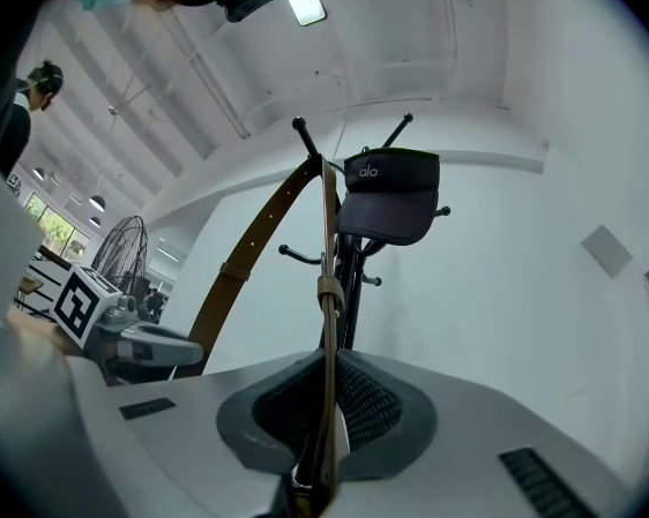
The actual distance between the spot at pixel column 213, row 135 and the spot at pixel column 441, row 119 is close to 3114 millimeters.
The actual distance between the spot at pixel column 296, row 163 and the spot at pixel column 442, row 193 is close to 920 millimeters.
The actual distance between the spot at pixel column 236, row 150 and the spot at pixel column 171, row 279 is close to 2945 millimeters.
